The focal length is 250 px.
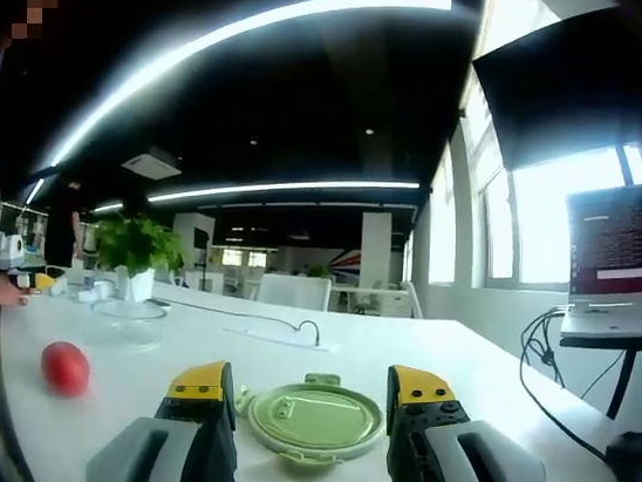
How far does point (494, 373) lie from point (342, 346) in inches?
14.17

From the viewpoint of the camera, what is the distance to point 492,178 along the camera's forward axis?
1.550 meters

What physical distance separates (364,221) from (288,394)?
539.3 cm

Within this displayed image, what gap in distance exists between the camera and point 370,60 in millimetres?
1852

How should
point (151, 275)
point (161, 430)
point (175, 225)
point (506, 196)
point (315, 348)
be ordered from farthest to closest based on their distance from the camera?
point (175, 225) → point (506, 196) → point (151, 275) → point (315, 348) → point (161, 430)

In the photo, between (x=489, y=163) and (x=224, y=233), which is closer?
(x=489, y=163)

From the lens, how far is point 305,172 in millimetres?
4218

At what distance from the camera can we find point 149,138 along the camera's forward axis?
2978 mm

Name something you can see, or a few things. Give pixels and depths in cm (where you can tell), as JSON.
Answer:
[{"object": "container", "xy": [131, 318]}, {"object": "laptop", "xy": [622, 262]}, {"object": "black cable", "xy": [315, 326]}, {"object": "green round lid", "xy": [315, 416], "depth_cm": 23.0}]

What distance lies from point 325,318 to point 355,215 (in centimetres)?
481.6

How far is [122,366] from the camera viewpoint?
0.241 m

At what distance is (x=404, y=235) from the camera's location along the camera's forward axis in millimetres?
5547

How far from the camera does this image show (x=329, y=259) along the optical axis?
17.702 feet

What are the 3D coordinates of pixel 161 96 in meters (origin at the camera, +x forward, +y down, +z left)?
(2.172, -1.781, 1.932)

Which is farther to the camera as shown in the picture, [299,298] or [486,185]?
[486,185]

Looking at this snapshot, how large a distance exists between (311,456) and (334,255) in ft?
17.329

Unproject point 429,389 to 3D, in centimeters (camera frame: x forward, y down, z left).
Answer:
(7.6, 5.7, -4.2)

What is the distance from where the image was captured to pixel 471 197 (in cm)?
192.8
